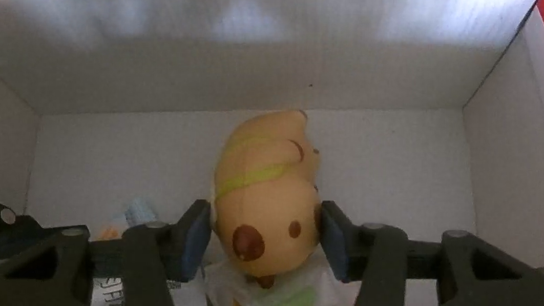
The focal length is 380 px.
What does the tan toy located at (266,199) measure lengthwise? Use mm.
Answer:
66 millimetres
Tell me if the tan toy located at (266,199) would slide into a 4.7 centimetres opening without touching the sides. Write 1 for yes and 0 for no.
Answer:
1
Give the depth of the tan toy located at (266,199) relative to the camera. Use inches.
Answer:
4.9 inches
